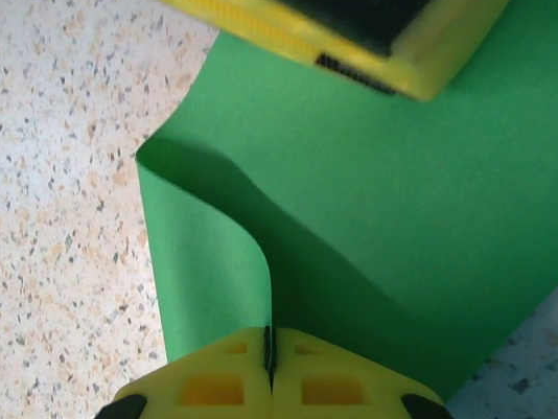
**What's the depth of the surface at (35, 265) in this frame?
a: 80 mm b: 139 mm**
b: 139 mm

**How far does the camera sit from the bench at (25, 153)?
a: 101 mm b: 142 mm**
b: 142 mm

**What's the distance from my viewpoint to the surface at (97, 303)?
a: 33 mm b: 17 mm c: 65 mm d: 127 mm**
d: 127 mm

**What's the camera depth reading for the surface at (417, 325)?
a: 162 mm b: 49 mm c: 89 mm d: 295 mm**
c: 89 mm

